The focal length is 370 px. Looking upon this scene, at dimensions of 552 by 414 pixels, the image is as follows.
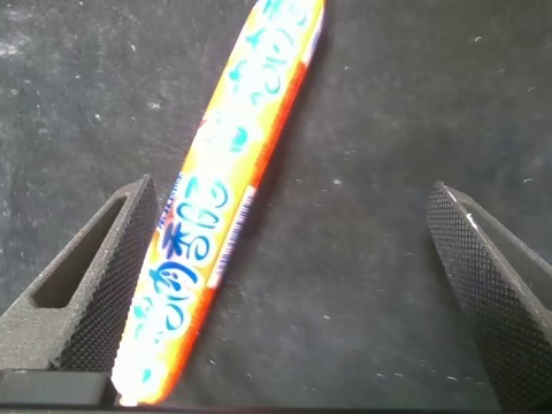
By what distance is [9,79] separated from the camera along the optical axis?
0.153 meters

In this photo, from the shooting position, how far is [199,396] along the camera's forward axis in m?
0.153

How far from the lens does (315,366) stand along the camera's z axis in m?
0.155

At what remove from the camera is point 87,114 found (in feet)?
0.501

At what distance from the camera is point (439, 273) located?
6.22 inches

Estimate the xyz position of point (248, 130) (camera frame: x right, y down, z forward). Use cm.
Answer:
(-1.0, -2.7, 13.5)

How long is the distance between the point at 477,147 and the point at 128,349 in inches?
6.27

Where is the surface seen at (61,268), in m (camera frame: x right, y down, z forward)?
(-0.051, 0.015, 0.086)

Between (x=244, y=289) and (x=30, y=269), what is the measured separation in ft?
0.291

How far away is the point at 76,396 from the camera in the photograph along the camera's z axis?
0.203 feet

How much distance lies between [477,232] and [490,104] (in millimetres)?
84

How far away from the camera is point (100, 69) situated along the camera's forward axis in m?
0.154

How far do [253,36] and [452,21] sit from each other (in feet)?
0.284

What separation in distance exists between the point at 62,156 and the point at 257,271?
9.4 cm

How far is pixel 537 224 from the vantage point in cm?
15.9

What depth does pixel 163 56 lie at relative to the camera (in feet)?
0.507

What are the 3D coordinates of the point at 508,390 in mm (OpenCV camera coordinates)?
(54, 43, 87)

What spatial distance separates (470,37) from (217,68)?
0.351 feet
